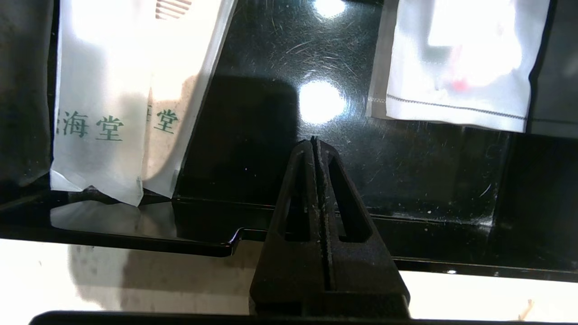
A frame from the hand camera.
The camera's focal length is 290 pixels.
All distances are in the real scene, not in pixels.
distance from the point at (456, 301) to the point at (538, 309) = 0.06m
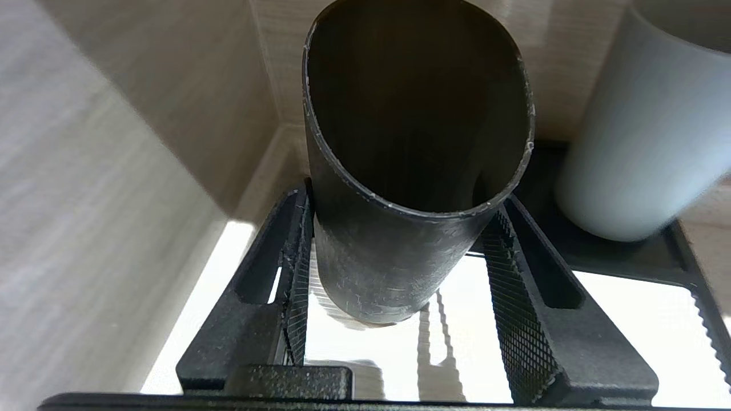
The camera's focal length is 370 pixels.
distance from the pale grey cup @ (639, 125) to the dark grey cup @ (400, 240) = 0.14m
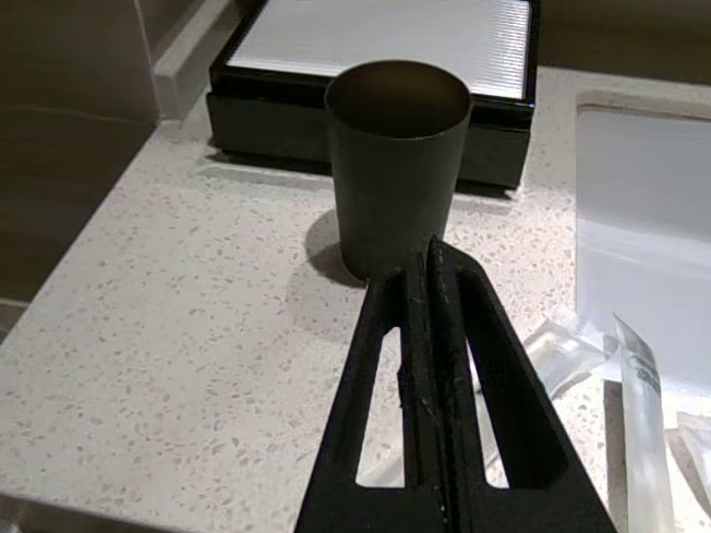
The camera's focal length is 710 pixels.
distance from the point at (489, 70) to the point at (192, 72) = 0.23m
